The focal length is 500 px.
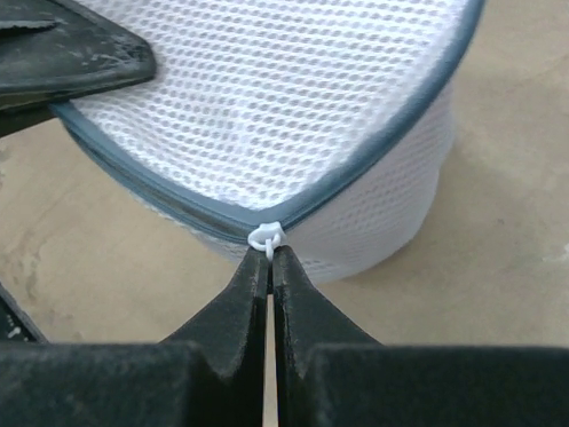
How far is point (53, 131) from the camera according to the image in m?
0.44

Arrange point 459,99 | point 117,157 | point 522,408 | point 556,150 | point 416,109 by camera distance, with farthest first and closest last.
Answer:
point 459,99
point 556,150
point 117,157
point 416,109
point 522,408

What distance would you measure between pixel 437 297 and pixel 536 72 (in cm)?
13.8

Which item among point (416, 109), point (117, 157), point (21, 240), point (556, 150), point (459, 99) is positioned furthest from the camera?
point (21, 240)

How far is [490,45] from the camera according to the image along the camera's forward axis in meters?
0.29

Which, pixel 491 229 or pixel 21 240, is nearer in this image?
pixel 491 229

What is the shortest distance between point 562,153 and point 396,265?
103mm

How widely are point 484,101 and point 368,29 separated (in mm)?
159

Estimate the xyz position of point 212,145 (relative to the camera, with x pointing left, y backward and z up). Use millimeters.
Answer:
(23, -155, 21)

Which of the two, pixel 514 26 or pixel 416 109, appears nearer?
pixel 416 109

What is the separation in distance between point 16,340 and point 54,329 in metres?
0.03

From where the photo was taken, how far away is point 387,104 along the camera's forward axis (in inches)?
5.66

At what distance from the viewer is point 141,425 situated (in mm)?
31

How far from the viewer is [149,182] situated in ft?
0.51

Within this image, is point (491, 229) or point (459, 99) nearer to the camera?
point (491, 229)

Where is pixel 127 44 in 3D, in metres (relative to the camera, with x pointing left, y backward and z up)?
(0.053, -0.167, 0.058)

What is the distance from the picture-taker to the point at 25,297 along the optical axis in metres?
0.39

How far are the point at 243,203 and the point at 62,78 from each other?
0.07m

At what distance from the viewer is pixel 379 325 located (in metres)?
0.27

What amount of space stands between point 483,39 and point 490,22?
0.01 meters

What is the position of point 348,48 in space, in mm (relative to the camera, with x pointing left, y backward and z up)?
(-20, -153, 51)

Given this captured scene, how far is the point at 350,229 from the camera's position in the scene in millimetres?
180

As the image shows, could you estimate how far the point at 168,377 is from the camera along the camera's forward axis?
0.109 ft
